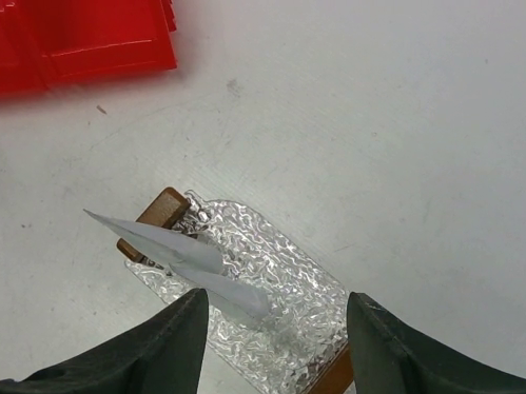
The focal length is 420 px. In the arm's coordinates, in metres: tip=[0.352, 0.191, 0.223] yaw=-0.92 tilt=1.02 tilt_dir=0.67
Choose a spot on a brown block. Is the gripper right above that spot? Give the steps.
Brown block: at (335, 377)
Spot straight below the gripper: (285, 309)
Error right in the picture ≈ 0.035 m
Error up in the picture ≈ -0.047 m
Picture right, in the arm's axes = (cos(yaw), sin(yaw)) = (cos(-0.92), sin(-0.92)) = (0.606, -0.796)
Picture up, in the arm's axes = (-sin(yaw), cos(yaw)) = (0.796, 0.606)
Move = error right · picture right + error up · picture up = 0.035 · (0.606, -0.796) + (-0.047) · (0.796, 0.606) = (-0.016, -0.056) m
New position = tip + move = (0.352, 0.191) + (-0.016, -0.056) = (0.336, 0.135) m
Length of the move = √((-0.016)² + (-0.056)²) = 0.058 m
Lined up (within 0.02 m)? 0.058 ≥ 0.02, so no
